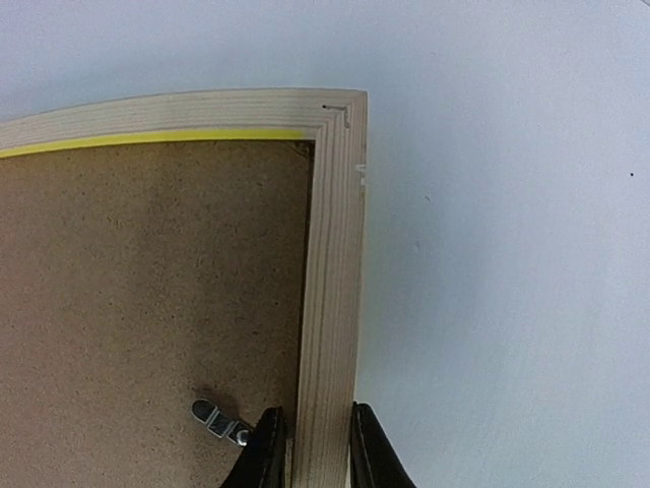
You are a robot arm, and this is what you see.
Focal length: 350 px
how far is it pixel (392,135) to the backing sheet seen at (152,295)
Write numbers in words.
ten centimetres

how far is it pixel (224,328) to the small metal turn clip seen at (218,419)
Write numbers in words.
three centimetres

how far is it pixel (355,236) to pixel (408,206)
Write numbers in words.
three centimetres

